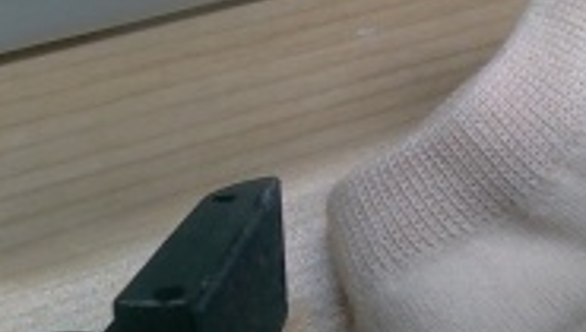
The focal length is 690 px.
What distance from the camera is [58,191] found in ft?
0.42

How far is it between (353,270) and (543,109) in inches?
1.55

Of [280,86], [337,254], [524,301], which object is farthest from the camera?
[280,86]

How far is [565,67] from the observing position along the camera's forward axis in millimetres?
94

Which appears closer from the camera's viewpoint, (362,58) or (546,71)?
(546,71)

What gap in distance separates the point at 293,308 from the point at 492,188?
40 mm

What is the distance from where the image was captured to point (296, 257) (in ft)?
0.40

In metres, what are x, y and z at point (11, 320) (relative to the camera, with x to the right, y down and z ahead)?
(-0.043, 0.025, 0.116)

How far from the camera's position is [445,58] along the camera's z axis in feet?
0.47

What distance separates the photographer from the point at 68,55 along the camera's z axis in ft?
0.47

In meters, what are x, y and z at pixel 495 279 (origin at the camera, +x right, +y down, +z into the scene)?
(0.030, 0.017, 0.097)

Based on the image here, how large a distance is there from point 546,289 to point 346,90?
0.06m

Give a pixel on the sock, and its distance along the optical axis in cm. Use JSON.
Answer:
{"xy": [533, 286], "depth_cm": 9.1}

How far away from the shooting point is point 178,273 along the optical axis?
75mm

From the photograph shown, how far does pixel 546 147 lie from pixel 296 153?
5.0 cm

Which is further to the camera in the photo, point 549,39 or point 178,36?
point 178,36

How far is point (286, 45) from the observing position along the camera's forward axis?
0.14 m

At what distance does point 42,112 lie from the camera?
13.6 centimetres
